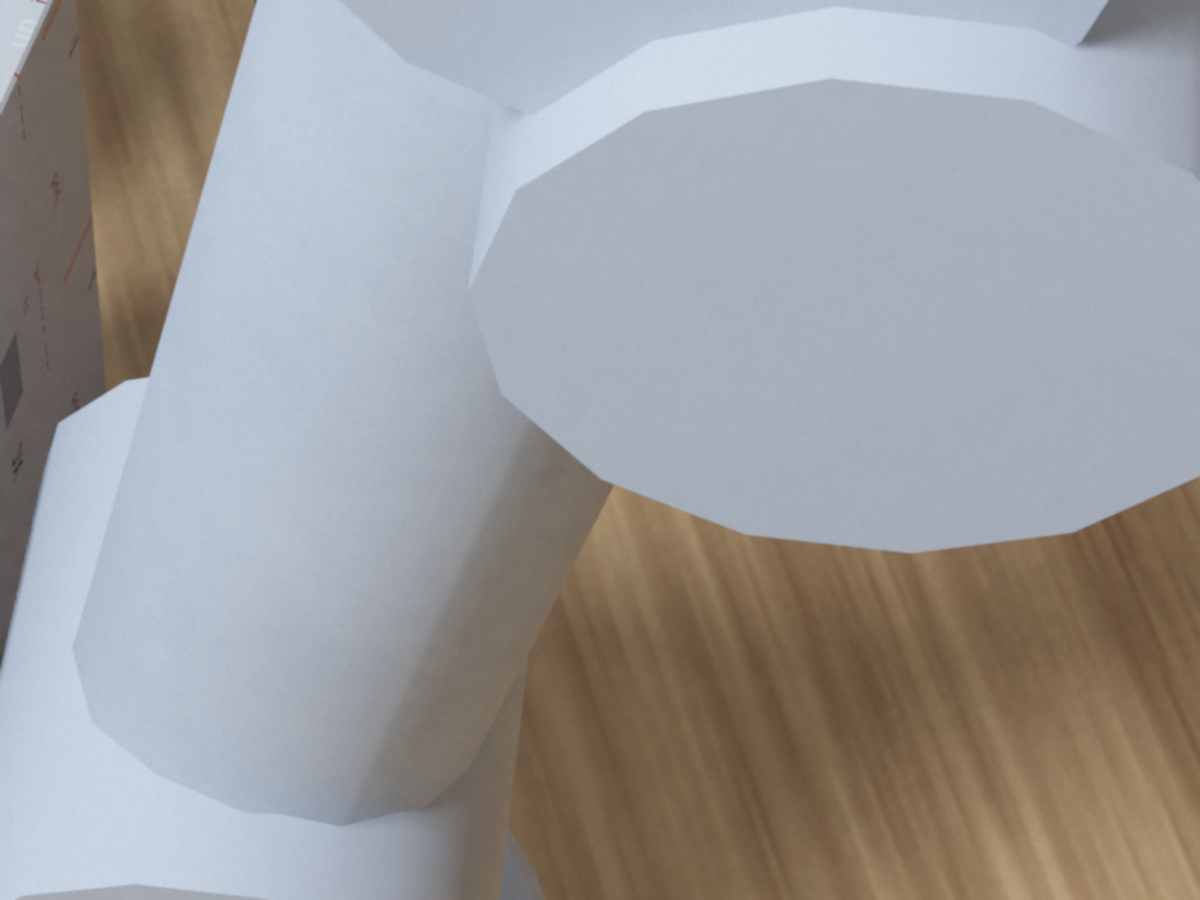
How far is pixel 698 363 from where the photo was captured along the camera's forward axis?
1.559ft

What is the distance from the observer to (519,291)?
0.465 metres

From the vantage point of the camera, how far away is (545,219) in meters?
0.451

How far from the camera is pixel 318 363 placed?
21.34 inches

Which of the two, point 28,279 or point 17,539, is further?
point 17,539

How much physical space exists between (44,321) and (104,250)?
161 mm

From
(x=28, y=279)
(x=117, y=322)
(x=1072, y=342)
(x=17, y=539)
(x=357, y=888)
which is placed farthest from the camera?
(x=117, y=322)

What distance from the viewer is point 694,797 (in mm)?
886

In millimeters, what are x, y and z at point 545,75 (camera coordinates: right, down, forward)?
(-7, -46, 445)

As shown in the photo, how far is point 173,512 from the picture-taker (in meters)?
0.604

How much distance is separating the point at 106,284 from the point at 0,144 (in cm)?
22.8

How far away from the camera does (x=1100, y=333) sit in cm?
46.1

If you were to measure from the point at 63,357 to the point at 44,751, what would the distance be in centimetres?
17.2

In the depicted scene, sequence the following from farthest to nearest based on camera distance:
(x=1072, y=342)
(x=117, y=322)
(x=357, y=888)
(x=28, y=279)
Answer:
(x=117, y=322) > (x=28, y=279) > (x=357, y=888) > (x=1072, y=342)

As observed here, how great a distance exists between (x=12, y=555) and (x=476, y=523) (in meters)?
0.284

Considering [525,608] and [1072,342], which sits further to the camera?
[525,608]

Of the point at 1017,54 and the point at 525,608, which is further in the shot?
the point at 525,608

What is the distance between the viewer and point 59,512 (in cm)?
71.8

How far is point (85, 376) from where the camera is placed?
85.6 centimetres

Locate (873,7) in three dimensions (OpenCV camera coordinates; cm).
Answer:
(3.3, -5.3, 42.8)

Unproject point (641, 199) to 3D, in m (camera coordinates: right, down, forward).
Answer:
(0.005, -0.031, 0.446)

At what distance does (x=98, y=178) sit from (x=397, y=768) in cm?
36.2

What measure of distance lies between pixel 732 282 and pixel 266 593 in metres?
0.163
